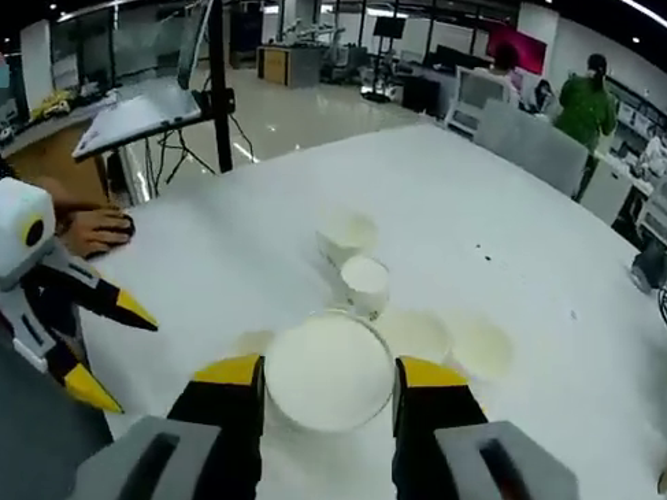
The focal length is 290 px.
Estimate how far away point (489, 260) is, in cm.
45.9
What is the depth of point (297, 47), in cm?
387.1
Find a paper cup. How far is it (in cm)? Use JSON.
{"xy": [363, 274], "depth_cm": 30.1}
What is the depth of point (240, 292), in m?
0.36
